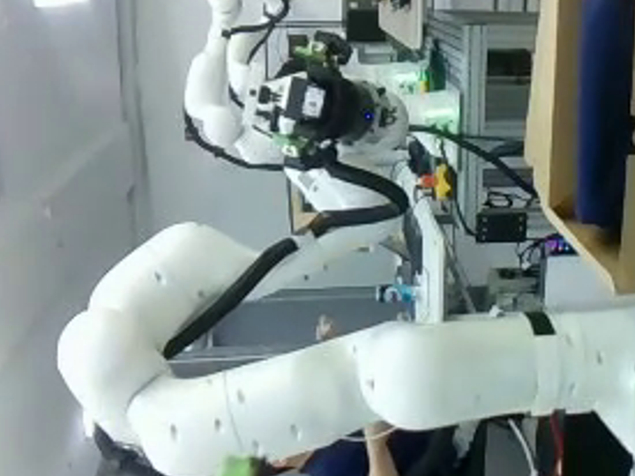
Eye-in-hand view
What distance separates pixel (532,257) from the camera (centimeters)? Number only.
258.1
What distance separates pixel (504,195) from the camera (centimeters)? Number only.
251.6
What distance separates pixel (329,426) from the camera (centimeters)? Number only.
85.4
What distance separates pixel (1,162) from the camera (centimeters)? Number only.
337.2
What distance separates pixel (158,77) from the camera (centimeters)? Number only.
528.9
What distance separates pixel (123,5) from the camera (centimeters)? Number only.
503.9
